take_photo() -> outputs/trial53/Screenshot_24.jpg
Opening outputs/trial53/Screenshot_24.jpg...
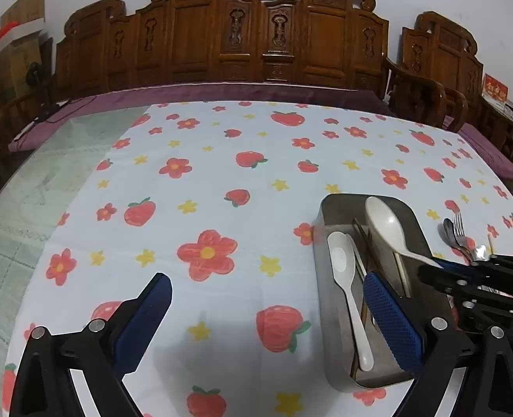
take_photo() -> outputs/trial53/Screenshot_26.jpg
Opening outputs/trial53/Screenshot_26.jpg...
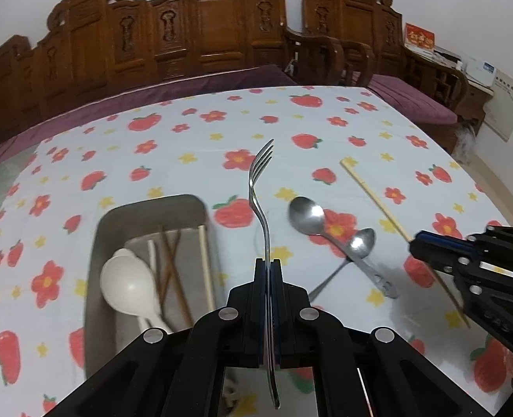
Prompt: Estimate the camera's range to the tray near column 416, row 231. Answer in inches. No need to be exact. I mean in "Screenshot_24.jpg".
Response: 9 inches

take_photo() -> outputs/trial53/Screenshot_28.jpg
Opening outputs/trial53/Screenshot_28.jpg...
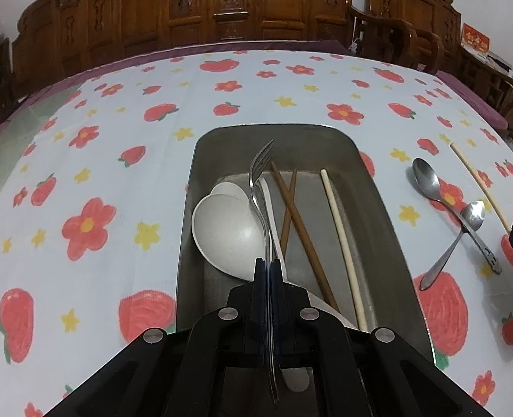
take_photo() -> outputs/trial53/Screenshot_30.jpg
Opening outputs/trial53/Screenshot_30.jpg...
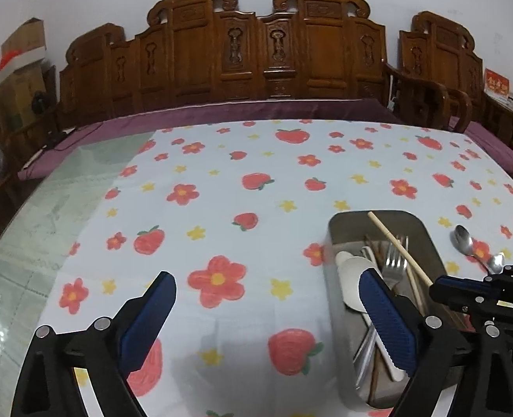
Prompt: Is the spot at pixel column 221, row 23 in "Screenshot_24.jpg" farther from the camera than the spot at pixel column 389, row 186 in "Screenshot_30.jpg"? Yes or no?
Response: yes

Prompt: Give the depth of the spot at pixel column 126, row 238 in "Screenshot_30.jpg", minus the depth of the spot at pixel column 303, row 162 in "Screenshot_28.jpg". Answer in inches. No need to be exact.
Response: 4 inches

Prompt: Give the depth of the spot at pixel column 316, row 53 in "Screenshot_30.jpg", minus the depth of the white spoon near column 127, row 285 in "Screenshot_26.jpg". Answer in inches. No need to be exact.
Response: 32 inches

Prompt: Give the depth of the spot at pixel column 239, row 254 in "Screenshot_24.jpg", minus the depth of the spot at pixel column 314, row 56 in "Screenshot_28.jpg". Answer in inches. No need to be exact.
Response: -8 inches

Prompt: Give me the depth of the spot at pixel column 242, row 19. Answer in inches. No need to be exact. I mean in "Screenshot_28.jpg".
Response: 35 inches

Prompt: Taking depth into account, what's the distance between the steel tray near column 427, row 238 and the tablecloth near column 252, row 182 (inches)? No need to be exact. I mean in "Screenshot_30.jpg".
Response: 11 inches

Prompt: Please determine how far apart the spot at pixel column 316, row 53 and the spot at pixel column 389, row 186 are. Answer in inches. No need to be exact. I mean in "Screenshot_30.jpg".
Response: 39 inches

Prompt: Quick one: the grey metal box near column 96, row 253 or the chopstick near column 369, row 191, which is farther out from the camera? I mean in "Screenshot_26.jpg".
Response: the chopstick

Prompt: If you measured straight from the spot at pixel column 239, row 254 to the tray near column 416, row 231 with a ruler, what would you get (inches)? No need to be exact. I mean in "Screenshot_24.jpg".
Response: 8 inches

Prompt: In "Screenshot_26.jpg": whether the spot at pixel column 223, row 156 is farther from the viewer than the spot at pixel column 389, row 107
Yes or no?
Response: no

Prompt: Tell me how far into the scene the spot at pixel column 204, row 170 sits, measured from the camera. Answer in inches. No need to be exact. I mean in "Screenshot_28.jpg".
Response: 7 inches

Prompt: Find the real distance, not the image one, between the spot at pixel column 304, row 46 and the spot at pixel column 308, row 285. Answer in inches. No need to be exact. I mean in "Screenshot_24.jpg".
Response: 47 inches

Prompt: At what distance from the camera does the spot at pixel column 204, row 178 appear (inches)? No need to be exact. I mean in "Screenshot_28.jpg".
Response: 7 inches

